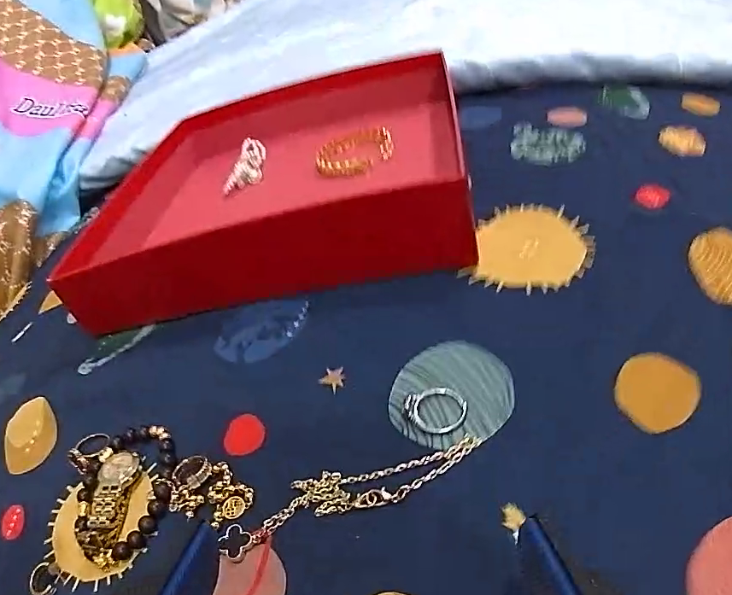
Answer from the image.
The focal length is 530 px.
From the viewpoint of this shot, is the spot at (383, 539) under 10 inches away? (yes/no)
yes

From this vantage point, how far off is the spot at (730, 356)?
6.9 inches

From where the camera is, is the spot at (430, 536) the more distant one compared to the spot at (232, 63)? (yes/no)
no

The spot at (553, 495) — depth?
6.2 inches

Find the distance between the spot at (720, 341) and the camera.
7.2 inches

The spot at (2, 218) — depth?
17.9 inches

